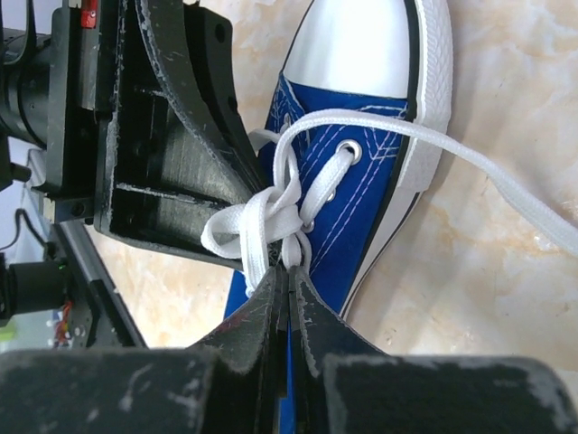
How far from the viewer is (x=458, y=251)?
0.16m

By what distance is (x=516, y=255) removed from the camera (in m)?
0.14

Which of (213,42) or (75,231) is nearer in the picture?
(213,42)

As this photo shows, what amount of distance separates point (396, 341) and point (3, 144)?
0.772ft

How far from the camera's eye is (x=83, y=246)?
48.9cm

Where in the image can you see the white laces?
[272,217]

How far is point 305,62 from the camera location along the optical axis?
16.6 cm

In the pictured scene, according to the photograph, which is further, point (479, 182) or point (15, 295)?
point (15, 295)

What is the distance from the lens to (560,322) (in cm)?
13.5

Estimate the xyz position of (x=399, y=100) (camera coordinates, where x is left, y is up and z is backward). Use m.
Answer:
(-0.040, 0.042, -0.141)

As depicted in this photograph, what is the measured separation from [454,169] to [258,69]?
0.15m

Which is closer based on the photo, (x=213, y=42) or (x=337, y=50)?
(x=337, y=50)

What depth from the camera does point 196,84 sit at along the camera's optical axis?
0.511 ft

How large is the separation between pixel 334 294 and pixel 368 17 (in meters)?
0.11

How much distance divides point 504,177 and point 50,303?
1.710ft

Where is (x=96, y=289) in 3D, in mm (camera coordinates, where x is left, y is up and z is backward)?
(222, -84, -452)

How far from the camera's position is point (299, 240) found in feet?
0.51

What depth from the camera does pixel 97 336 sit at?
45.0 cm
